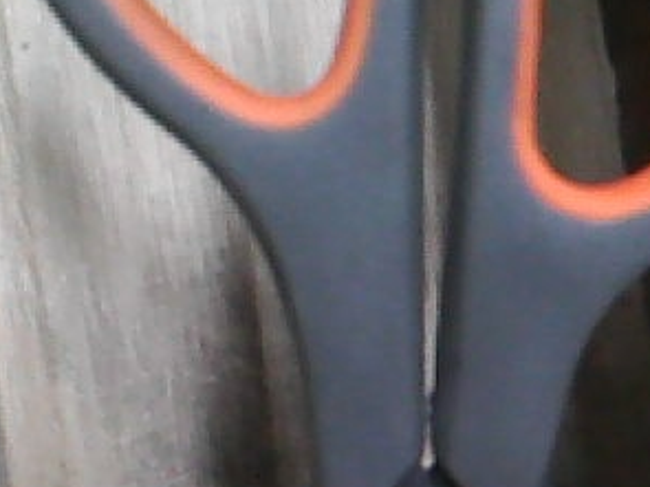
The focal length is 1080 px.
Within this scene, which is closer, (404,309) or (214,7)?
(404,309)

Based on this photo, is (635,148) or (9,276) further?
(9,276)

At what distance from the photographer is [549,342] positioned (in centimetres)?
9.5

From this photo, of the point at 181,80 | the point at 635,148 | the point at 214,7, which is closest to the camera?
the point at 181,80

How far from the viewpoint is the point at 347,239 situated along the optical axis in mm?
93

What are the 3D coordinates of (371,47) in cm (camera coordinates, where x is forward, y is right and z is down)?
(9.0, 0.4, -1.6)

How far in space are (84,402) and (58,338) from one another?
1.1cm

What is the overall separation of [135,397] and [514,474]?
9.5cm

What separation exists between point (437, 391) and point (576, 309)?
0.049 feet

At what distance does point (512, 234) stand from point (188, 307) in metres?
0.102

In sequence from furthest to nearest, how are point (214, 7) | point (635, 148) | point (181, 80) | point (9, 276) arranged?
point (214, 7), point (9, 276), point (635, 148), point (181, 80)

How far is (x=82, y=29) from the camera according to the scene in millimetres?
90

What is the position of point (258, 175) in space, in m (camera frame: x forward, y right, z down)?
(0.092, -0.006, -0.006)

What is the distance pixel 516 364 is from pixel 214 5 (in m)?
0.119

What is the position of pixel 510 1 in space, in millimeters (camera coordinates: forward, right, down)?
(89, 15, -20)

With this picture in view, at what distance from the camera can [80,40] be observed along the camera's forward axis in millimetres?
90

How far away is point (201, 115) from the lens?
9.1cm

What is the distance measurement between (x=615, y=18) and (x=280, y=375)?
87 millimetres

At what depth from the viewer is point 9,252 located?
0.574 feet

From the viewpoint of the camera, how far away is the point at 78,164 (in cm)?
18.1

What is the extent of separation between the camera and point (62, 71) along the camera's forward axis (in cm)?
18.3

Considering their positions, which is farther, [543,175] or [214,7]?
[214,7]

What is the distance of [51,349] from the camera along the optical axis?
0.175 metres
